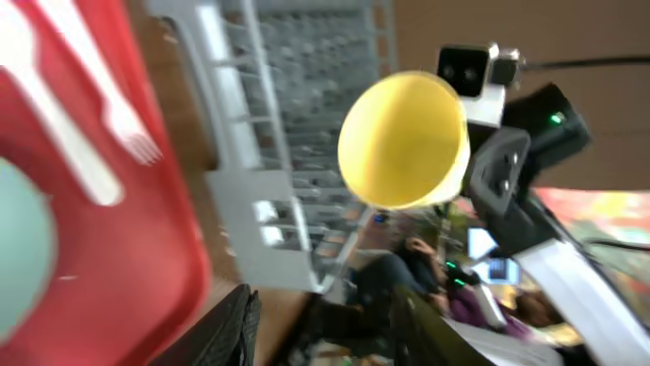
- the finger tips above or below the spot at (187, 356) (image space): above
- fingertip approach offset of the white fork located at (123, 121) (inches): 7.4
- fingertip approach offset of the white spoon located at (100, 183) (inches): 6.0
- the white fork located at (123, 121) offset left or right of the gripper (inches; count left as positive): +6.4
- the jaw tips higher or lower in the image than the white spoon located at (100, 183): lower
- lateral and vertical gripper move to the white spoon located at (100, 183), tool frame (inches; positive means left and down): (+6.7, +1.5)
